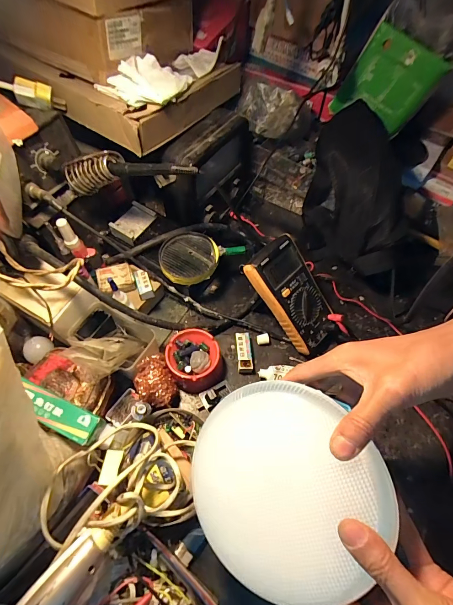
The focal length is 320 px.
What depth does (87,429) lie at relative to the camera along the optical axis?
356 mm

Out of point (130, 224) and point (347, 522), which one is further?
point (130, 224)

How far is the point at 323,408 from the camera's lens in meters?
0.275

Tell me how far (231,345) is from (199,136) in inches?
12.85

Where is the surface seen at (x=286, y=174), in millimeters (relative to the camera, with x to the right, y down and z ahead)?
(108, -231, 617)

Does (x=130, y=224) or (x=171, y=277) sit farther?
(x=130, y=224)

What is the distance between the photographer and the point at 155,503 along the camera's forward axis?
35.1 cm

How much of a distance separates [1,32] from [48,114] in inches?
7.11

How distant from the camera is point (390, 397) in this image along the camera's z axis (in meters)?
0.233

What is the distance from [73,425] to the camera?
0.358m

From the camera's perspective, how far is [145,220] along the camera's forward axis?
55.2cm

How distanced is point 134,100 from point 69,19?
0.124 metres

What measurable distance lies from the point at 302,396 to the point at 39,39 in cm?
59.9

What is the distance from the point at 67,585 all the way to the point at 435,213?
0.762 metres

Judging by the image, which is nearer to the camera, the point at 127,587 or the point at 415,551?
the point at 415,551

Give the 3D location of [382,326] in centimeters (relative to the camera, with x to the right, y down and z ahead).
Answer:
(25.5, 4.2, 53.7)

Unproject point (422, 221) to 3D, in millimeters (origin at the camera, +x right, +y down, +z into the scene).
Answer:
(354, -143, 616)

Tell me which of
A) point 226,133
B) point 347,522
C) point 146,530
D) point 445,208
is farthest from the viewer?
point 445,208

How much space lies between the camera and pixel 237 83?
566 millimetres

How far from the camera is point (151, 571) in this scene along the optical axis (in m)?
0.326

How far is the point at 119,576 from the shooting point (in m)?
0.313

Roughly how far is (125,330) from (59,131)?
0.976 ft

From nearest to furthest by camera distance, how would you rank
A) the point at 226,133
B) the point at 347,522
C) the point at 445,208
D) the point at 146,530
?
the point at 347,522
the point at 146,530
the point at 226,133
the point at 445,208
